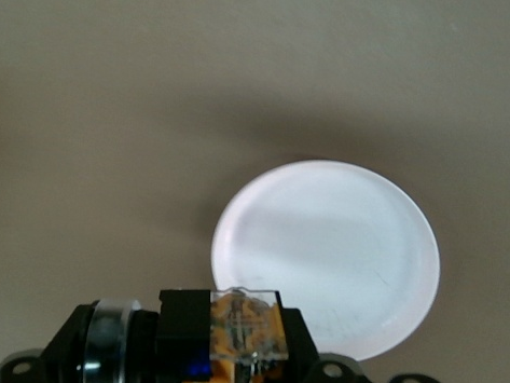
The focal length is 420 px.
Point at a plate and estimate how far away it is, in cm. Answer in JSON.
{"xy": [322, 232], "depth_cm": 35.9}
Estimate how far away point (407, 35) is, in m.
0.311
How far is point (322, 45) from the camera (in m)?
0.326
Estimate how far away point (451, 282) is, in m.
0.347
